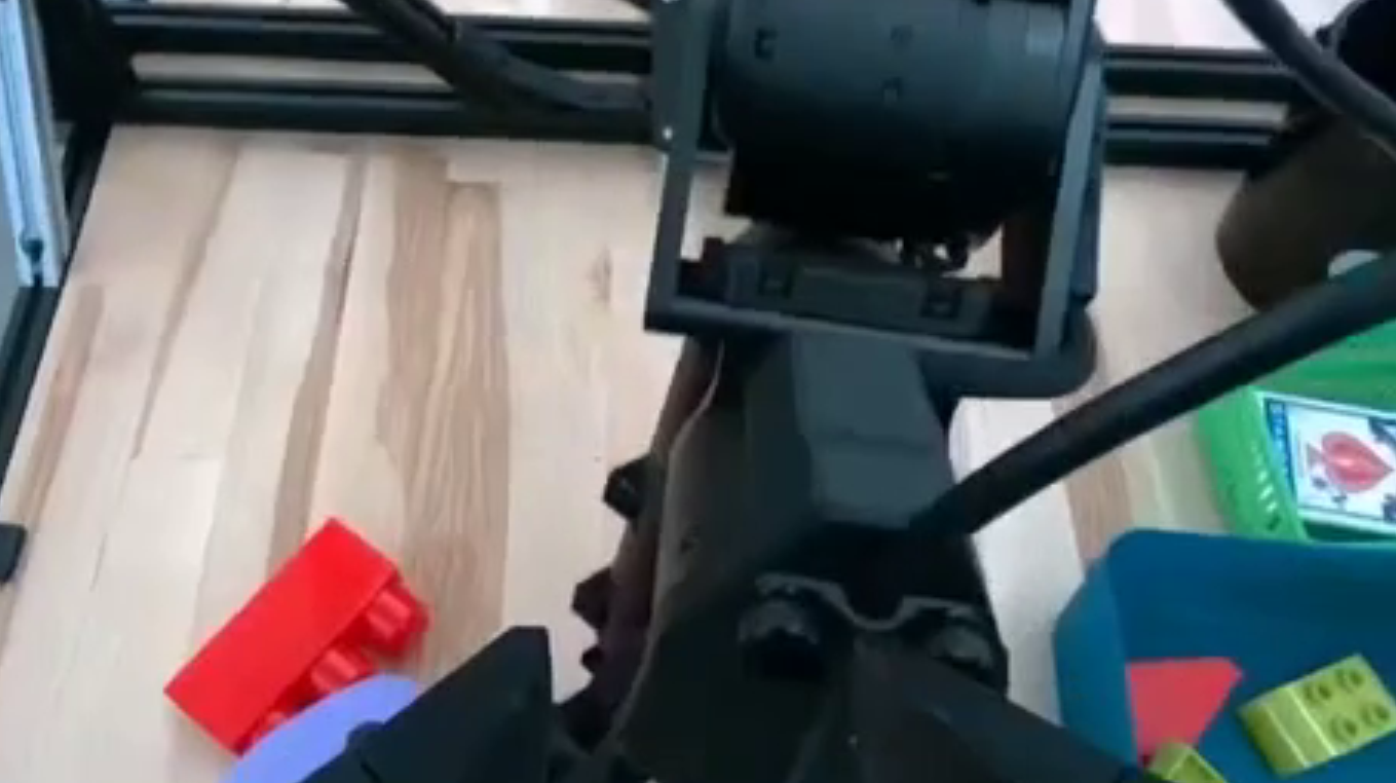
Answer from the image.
Prompt: If the green brick at (1323,713) slid sideways at a constant speed, which way, right or left, would get it out of the photo later?
Response: left

Prompt: Compared with the right side of the image, does the left side show more or less of the green brick at (1323,713)?
Response: less

